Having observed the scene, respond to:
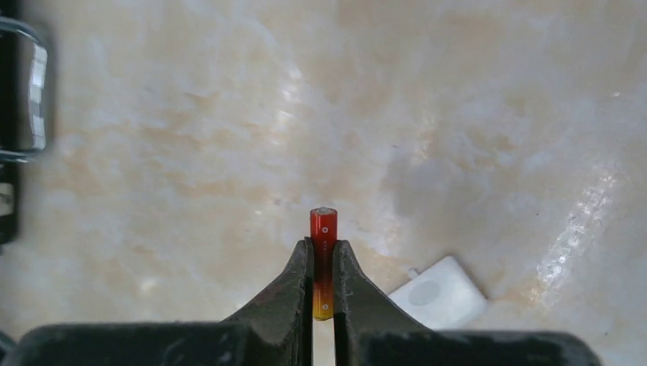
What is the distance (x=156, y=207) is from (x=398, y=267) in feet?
0.582

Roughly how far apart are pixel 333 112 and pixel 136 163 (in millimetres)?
156

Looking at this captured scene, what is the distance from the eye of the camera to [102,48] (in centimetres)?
27.1

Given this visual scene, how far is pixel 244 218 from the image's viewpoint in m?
0.250

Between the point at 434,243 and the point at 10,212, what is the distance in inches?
13.78

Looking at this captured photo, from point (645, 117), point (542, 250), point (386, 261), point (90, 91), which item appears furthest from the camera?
point (90, 91)

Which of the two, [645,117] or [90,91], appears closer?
[645,117]

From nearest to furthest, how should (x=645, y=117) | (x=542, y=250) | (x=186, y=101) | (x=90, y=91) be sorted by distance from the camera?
(x=645, y=117) → (x=542, y=250) → (x=186, y=101) → (x=90, y=91)

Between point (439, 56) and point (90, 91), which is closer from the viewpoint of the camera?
point (439, 56)

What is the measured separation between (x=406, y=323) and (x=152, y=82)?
9.71 inches

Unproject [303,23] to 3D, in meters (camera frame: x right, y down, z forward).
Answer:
(-0.011, -0.086, 0.210)

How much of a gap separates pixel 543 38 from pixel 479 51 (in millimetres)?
27

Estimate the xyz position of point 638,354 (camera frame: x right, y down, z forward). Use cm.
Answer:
(15.1, 8.2, 17.3)

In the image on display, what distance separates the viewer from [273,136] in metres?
0.230

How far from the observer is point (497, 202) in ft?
0.613

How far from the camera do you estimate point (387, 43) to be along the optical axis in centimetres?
19.5

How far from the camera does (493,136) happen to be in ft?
0.599

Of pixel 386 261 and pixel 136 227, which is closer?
pixel 386 261

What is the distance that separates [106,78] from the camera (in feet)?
0.901

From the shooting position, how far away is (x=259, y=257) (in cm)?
25.1

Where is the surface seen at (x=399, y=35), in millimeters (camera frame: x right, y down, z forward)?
(38, -74, 192)

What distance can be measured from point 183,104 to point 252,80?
5.5 cm

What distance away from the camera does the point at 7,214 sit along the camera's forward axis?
330 millimetres
